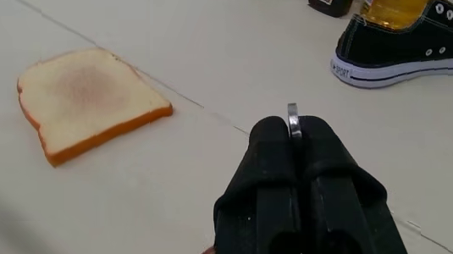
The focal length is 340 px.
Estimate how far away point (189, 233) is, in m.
0.240
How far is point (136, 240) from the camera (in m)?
0.232
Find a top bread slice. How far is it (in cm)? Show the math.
Pixel: (84, 98)
Opposite edges: (30, 122), (137, 74)
Size in pixels = sqrt((137 - 30)^2 + (122 - 74)^2) = 117 px
True size ≈ 10.9 cm
Depth = focal length * true size / size in pixels = 340 * 10.9 / 117 = 31.7 cm
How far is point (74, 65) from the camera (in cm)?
36.6
